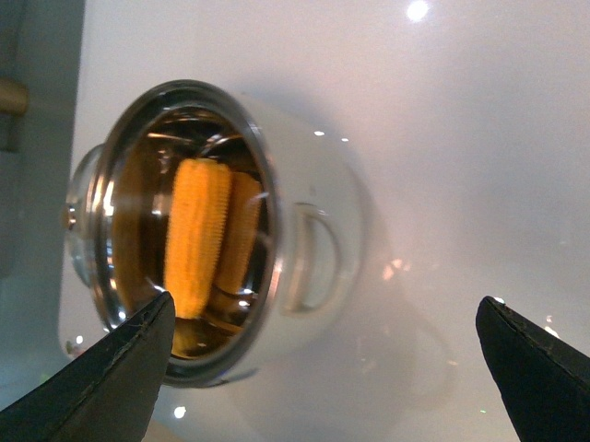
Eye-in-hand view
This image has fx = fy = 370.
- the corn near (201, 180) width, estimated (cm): 4.5
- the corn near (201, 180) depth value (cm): 30.0
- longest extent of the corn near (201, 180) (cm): 14.2
